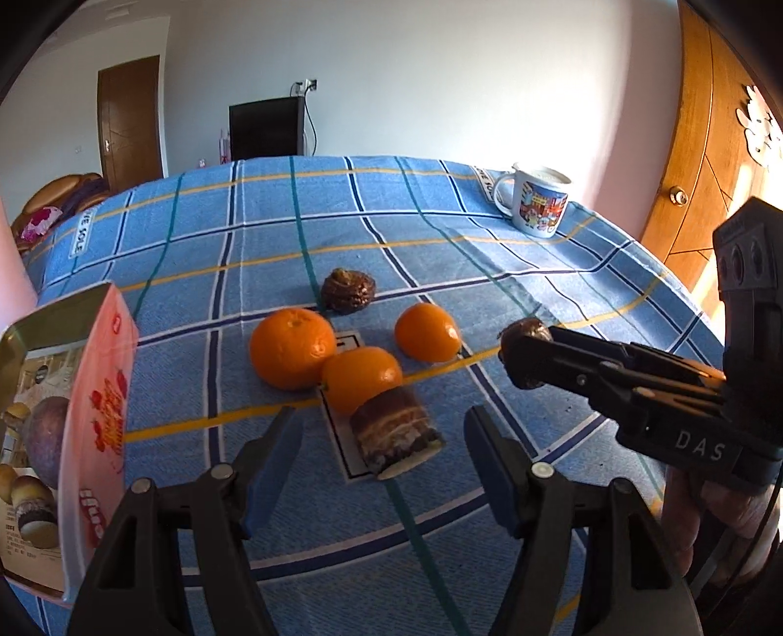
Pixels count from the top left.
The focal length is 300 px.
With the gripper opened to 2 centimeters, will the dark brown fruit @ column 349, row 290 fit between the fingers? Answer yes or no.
no
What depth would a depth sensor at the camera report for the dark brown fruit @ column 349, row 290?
Around 19.8 centimeters.
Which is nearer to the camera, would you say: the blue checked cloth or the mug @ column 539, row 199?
The blue checked cloth.
